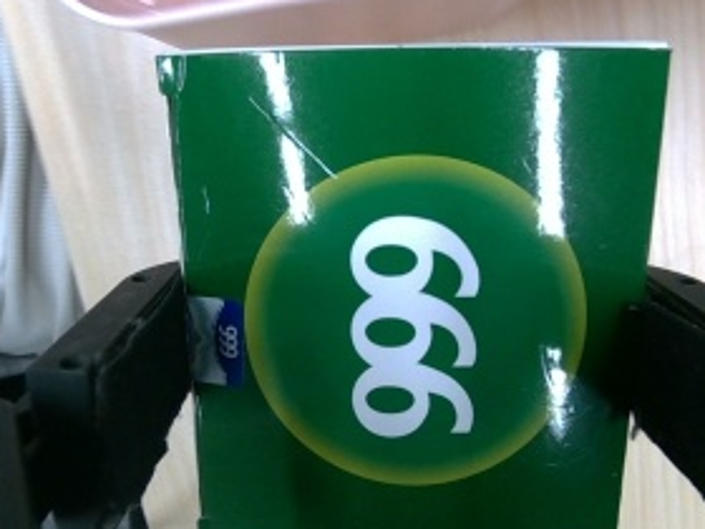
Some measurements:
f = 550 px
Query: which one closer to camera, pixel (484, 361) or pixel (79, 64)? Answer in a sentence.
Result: From the camera's viewpoint, the closer of pixel (484, 361) and pixel (79, 64) is pixel (484, 361).
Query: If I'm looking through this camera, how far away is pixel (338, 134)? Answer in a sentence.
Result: From the viewpoint of this photo, pixel (338, 134) is 80mm away.
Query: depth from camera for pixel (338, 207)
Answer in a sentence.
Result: The distance from the camera to pixel (338, 207) is 83mm.
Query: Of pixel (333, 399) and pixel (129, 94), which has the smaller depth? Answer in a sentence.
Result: Of pixel (333, 399) and pixel (129, 94), the camera is closer to pixel (333, 399).
